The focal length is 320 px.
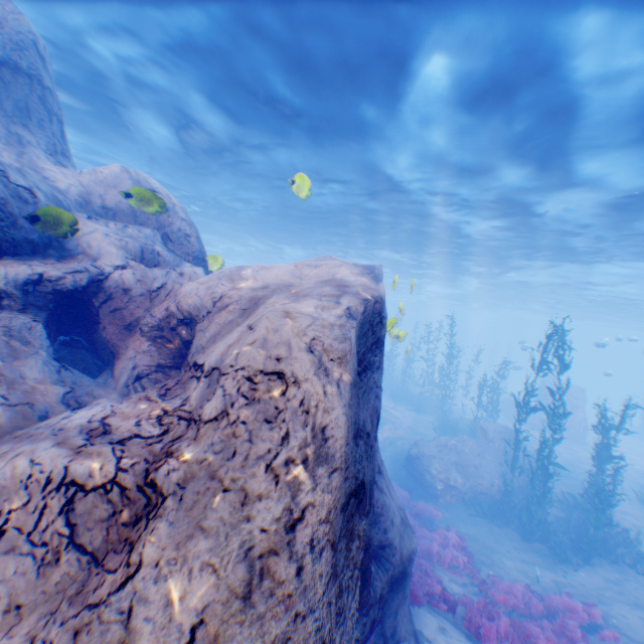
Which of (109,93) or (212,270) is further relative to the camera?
(109,93)

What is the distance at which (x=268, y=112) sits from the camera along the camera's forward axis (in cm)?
1163

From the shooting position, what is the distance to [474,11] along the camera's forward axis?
22.3 feet

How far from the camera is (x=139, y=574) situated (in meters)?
2.22

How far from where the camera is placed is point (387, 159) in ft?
43.5

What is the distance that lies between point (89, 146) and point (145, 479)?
2205cm

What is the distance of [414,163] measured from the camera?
13180 mm

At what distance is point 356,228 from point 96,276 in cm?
2034

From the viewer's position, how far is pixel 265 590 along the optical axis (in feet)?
7.03

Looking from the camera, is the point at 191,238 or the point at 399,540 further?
the point at 191,238

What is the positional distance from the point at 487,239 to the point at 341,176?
11.0 metres

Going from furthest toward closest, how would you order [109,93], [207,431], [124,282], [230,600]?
[109,93] > [124,282] > [207,431] > [230,600]

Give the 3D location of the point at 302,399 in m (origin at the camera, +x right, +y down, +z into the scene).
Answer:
(-0.17, 0.69, 2.84)

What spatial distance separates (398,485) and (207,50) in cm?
1859

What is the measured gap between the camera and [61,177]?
22.7 ft

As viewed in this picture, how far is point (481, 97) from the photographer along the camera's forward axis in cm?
904

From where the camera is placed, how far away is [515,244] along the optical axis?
2030 centimetres

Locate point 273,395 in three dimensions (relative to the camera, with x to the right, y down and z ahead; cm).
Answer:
(-44, 67, 294)

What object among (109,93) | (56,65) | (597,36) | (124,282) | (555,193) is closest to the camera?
(124,282)

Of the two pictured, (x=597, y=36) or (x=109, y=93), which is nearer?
(x=597, y=36)

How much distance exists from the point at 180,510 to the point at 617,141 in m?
14.2

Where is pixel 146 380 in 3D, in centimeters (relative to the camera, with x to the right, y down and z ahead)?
(-291, 97, 533)

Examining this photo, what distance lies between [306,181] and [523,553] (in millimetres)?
14762
